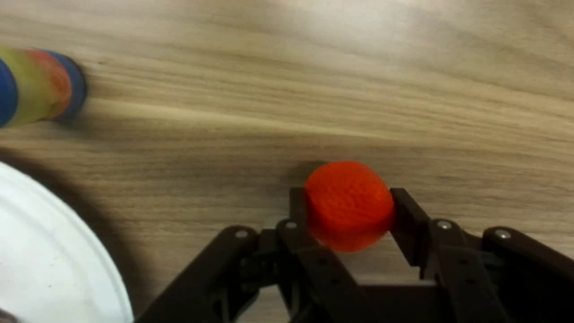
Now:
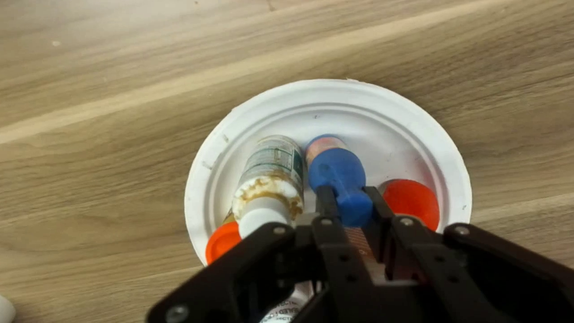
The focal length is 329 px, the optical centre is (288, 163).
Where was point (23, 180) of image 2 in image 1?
out of view
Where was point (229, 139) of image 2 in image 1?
out of view
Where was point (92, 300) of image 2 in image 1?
out of view
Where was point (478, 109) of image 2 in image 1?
[177, 233]
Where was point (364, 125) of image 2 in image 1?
[14, 212]
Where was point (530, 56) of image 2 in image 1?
[240, 191]
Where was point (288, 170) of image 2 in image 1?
out of view
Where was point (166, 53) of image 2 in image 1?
out of view
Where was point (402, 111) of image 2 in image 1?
[48, 212]
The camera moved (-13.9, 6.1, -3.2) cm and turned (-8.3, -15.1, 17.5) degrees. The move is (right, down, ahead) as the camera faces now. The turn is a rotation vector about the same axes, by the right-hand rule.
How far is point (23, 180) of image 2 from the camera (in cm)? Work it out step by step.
Same point in image 1: out of view, so can't triangulate
Estimated depth ≈ 27.5 cm
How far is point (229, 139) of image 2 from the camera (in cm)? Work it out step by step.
Same point in image 1: out of view, so can't triangulate
Estimated depth ≈ 23.2 cm
